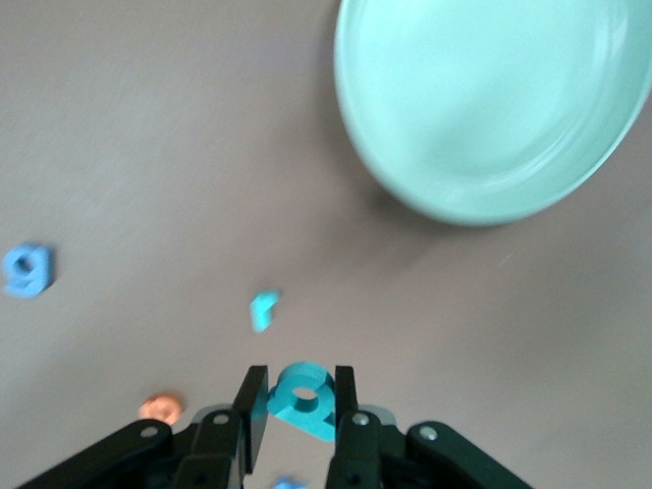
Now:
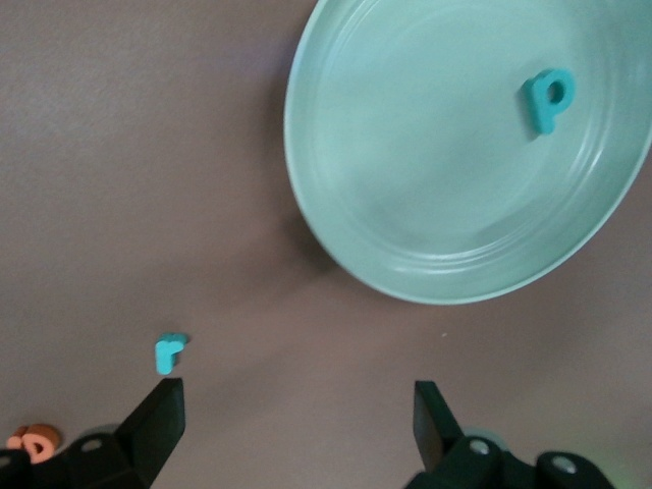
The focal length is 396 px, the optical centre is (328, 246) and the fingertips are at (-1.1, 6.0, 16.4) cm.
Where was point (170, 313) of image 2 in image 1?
[261, 273]
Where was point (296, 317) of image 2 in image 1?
[375, 263]
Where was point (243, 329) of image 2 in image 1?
[328, 278]
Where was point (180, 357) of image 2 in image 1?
[276, 310]
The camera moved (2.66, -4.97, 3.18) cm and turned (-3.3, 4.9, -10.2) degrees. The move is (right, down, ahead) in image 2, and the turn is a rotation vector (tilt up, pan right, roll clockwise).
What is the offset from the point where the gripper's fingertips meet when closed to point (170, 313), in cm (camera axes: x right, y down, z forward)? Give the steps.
Match in image 1: (261, 273)
Lens distortion: small
Without the rotation = (261, 273) rotated by (3.3, -4.9, 10.2) degrees = (224, 235)
Disparity in y = 235 - 313 = -78 px
Pixels from centre = 235 - 246 = -11 px
Depth = (focal length × move down - pixels from centre × move ahead) / disparity = (396 × (-4.97) - (-11) × 3.18) / (-78) = (-1968.12 - (-34.98)) / (-78) = -1933.14 / (-78) = 24.8 cm
Right of the camera = (x - centre x) × depth / focal length = (170 - 328) × 24.8 / 396 = -9.9 cm
Down from the camera = (y - centre y) × depth / focal length = (313 - 246) × 24.8 / 396 = 4.2 cm
From the fingertips = (right, down, depth) - fingertips = (-9.9, 4.2, 24.8) - (-1.1, 6.0, 16.4) = (-8.8, -1.8, 8.4) cm
Between the fingers? no
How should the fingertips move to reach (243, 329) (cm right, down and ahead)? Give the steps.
Match in image 1: (328, 278)
Lens distortion: small
Without the rotation = (328, 278) rotated by (3.3, -4.9, 10.2) degrees = (291, 252)
Disparity in y = 252 - 329 = -77 px
Pixels from centre = 252 - 246 = 6 px
Depth = (focal length × move down - pixels from centre × move ahead) / disparity = (396 × (-4.97) - 6 × 3.18) / (-77) = (-1968.12 - 19.08) / (-77) = -1987.2 / (-77) = 25.8 cm
Right of the camera = (x - centre x) × depth / focal length = (243 - 328) × 25.8 / 396 = -5.5 cm
Down from the camera = (y - centre y) × depth / focal length = (329 - 246) × 25.8 / 396 = 5.4 cm
From the fingertips = (right, down, depth) - fingertips = (-5.5, 5.4, 25.8) - (-1.1, 6.0, 16.4) = (-4.4, -0.6, 9.4) cm
Between the fingers? no
